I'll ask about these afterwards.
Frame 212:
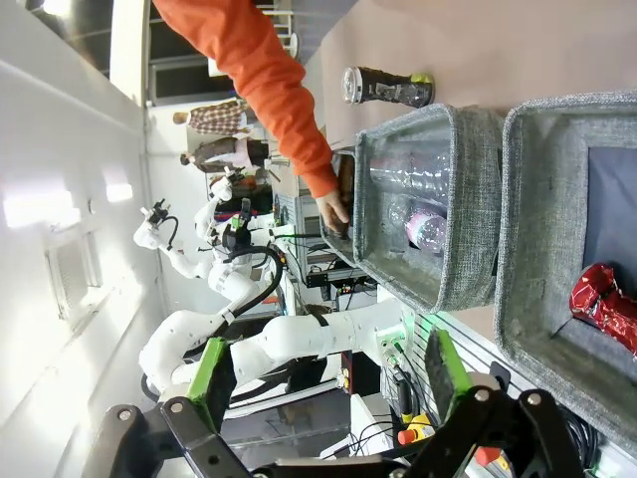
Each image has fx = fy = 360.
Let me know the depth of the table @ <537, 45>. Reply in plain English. The table @ <537, 45> has a depth from the camera of 28.1 cm.
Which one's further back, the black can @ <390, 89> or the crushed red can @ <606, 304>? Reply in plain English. Of the two, the black can @ <390, 89> and the crushed red can @ <606, 304>, the farther is the black can.
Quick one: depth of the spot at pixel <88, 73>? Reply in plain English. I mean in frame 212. The spot at pixel <88, 73> sits 289.9 cm from the camera.
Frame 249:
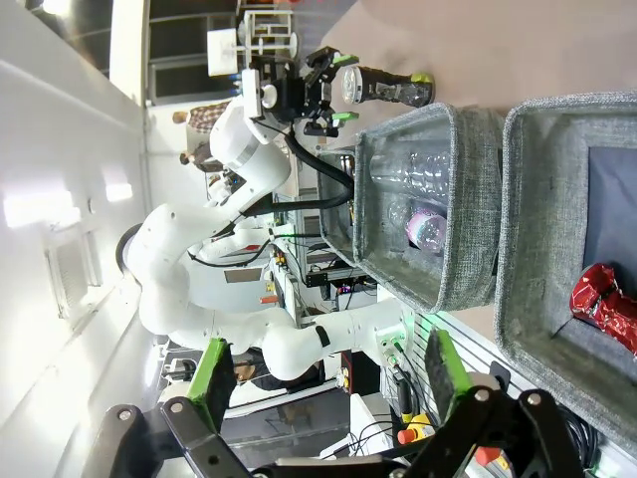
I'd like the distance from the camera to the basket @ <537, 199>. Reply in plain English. The basket @ <537, 199> is at a depth of 28.5 cm.
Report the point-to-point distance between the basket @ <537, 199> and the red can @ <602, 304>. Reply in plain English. The vector from the basket @ <537, 199> to the red can @ <602, 304> has a length of 11.4 cm.
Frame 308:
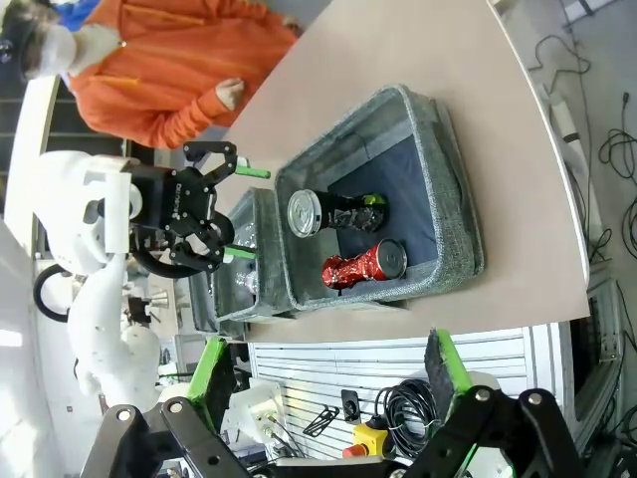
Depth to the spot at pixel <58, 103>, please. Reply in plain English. The spot at pixel <58, 103> lies at roughly 466.2 cm from the camera.
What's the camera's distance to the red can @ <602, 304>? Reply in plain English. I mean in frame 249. The camera is separated from the red can @ <602, 304> by 21.3 cm.
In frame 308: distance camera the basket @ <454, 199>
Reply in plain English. In camera coordinates, the basket @ <454, 199> has a depth of 35.7 cm.
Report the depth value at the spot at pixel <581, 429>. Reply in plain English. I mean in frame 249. The spot at pixel <581, 429> lies at roughly 36.2 cm from the camera.
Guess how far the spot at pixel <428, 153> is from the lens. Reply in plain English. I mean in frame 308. The camera sees the spot at pixel <428, 153> at a depth of 34.3 cm.
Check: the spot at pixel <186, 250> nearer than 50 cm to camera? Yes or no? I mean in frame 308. yes
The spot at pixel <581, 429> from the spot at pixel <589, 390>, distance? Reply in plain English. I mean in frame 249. The vector from the spot at pixel <581, 429> to the spot at pixel <589, 390> has a length of 26.6 cm.
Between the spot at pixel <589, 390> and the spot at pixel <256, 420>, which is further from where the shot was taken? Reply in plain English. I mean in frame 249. Measured from the camera, the farther of the spot at pixel <256, 420> and the spot at pixel <589, 390> is the spot at pixel <256, 420>.
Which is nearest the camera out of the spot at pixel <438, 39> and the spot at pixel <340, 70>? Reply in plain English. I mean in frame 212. Checking the spot at pixel <438, 39> against the spot at pixel <340, 70>, the one with less depth is the spot at pixel <438, 39>.
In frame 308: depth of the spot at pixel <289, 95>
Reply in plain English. The spot at pixel <289, 95> is at a depth of 70.3 cm.
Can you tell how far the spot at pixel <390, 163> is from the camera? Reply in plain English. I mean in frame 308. The spot at pixel <390, 163> is at a depth of 46.9 cm.
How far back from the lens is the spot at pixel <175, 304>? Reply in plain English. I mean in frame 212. In camera coordinates, the spot at pixel <175, 304> has a depth of 535.3 cm.
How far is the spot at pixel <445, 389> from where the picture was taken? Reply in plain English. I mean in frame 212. Measured from the camera, the spot at pixel <445, 389> is 10.7 cm away.
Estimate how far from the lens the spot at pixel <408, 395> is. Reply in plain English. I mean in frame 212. Judging by eye, the spot at pixel <408, 395> is 92.6 cm from the camera.
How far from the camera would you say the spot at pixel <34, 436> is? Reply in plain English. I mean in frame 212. Along the camera's viewing axis, the spot at pixel <34, 436> is 145.2 cm out.
